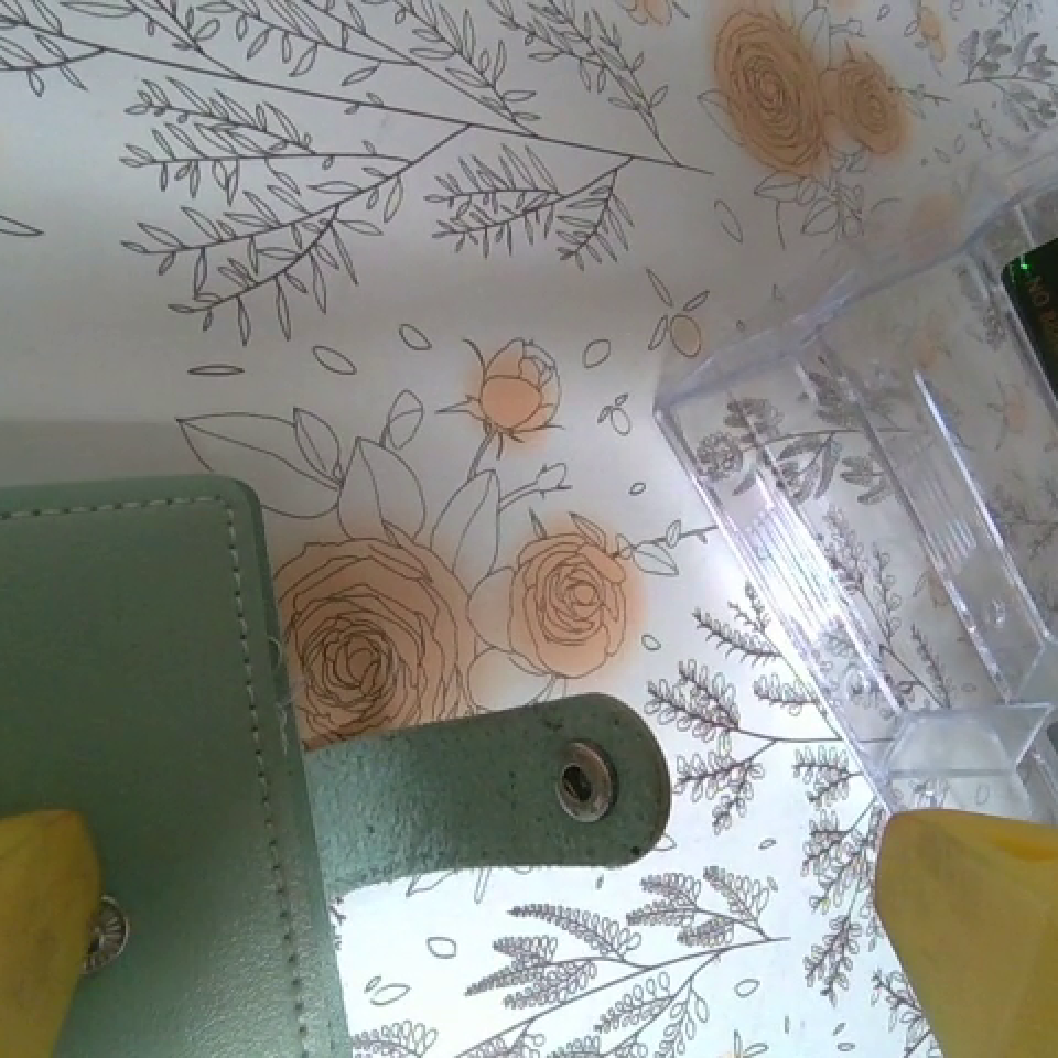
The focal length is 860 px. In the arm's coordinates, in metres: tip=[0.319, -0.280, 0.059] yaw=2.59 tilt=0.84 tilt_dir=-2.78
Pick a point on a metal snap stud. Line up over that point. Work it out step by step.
Metal snap stud: at (109, 924)
Where the gripper would land: (391, 813)
Gap right in the picture ≈ -0.037 m
Gap up in the picture ≈ -0.009 m
Picture right, in the arm's axes = (cos(yaw), sin(yaw)) = (cos(2.59), sin(2.59)) = (-0.852, 0.524)
Picture up, in the arm's axes = (-sin(yaw), cos(yaw)) = (-0.524, -0.852)
Move = gap right × picture right + gap up × picture up = -0.037 × (-0.852, 0.524) + (-0.009) × (-0.524, -0.852) = (0.036, -0.012) m
New position = tip + move = (0.319, -0.280) + (0.036, -0.012) = (0.355, -0.292) m
Distance to move = √(0.036² + (-0.012)²) = 0.038 m
Lined up to begin with (within 0.02 m)? 0.038 ≥ 0.02, so no
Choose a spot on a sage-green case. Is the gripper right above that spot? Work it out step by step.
Sage-green case: at (5, 651)
Where the gripper would land: (391, 813)
Gap right in the picture ≈ -0.049 m
Gap up in the picture ≈ 0.022 m
Picture right, in the arm's axes = (cos(yaw), sin(yaw)) = (cos(2.59), sin(2.59)) = (-0.852, 0.524)
Picture up, in the arm's axes = (-sin(yaw), cos(yaw)) = (-0.524, -0.852)
Move = gap right × picture right + gap up × picture up = -0.049 × (-0.852, 0.524) + 0.022 × (-0.524, -0.852) = (0.030, -0.044) m
New position = tip + move = (0.319, -0.280) + (0.030, -0.044) = (0.349, -0.324) m
Distance to move = √(0.030² + (-0.044)²) = 0.053 m
Lined up (within 0.02 m)? 0.053 ≥ 0.02, so no
